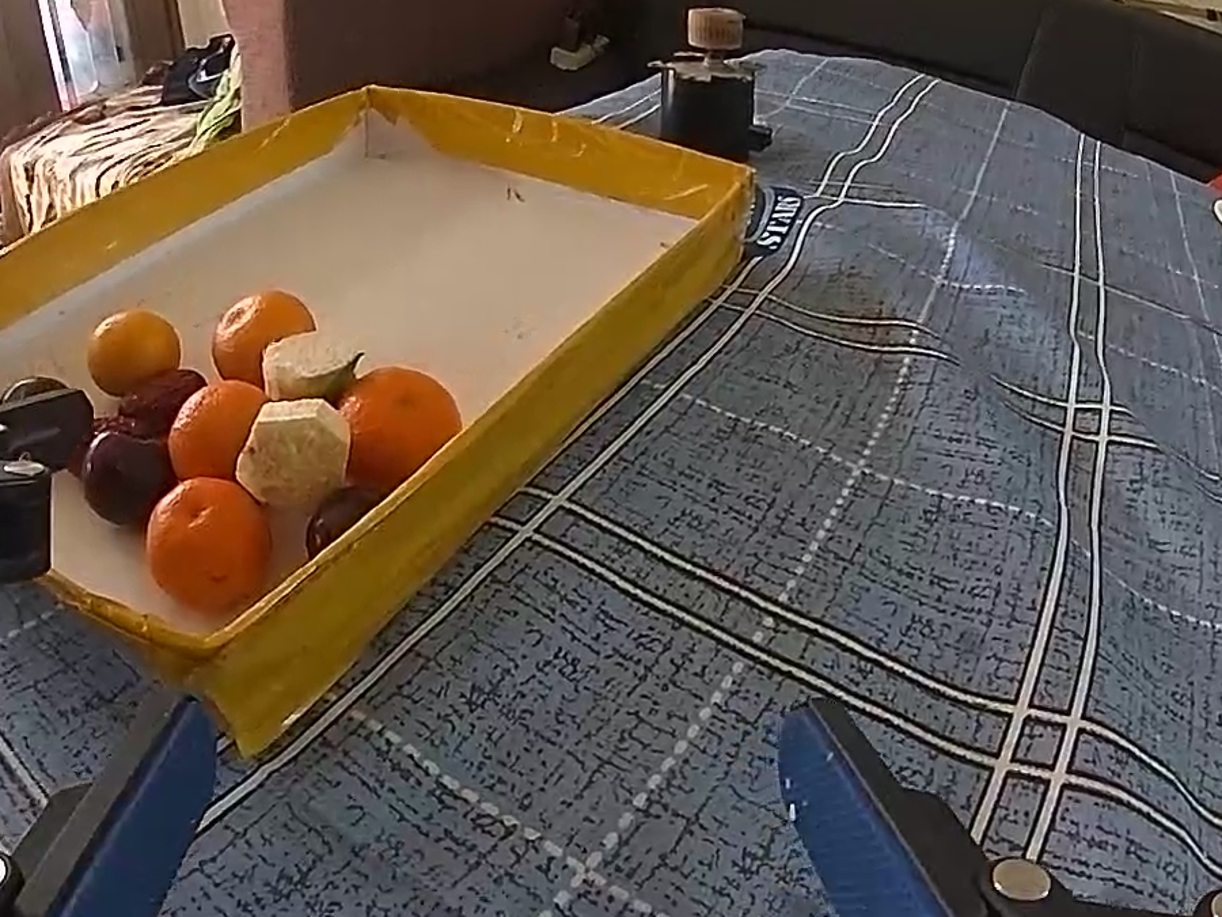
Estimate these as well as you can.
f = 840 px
<question>To group a napkin with the pale beige cut fruit chunk located at column 292, row 457, which side of the photo, left or right, should it be placed on? Return JSON.</question>
<answer>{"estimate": "left"}</answer>
<question>If this photo were cropped to just its right half, would most of the pale beige cut fruit chunk located at column 292, row 457 survive the crop? Return JSON.</question>
<answer>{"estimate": "no"}</answer>
